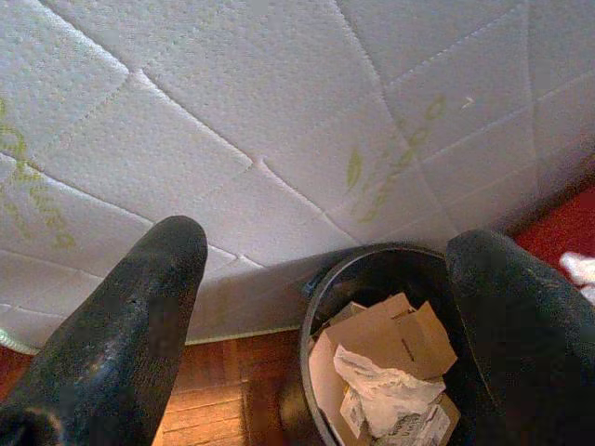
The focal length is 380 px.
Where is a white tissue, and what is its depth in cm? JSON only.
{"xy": [391, 395], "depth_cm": 49.3}
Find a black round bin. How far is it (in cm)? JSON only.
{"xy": [422, 281], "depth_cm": 50.3}
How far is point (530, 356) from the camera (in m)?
0.066
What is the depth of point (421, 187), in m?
0.380
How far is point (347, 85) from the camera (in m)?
0.242
